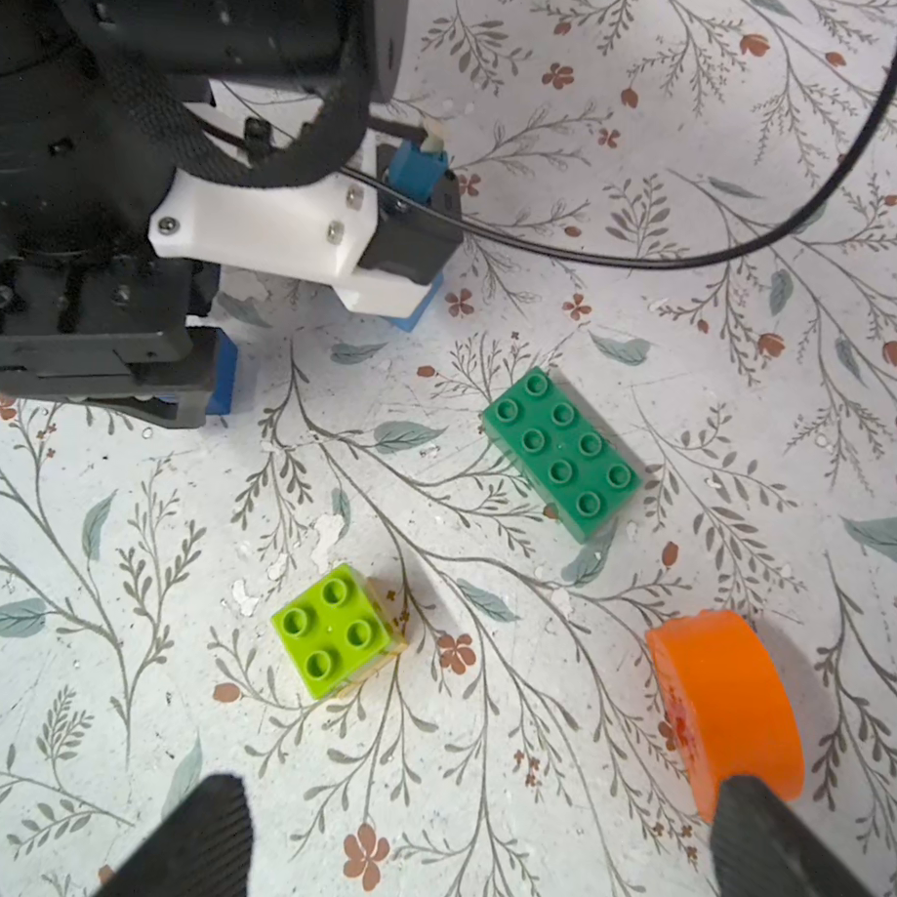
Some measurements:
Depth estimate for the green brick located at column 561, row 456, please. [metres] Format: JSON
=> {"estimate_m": 0.263}
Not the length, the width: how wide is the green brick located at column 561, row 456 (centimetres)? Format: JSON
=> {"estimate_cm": 3.5}
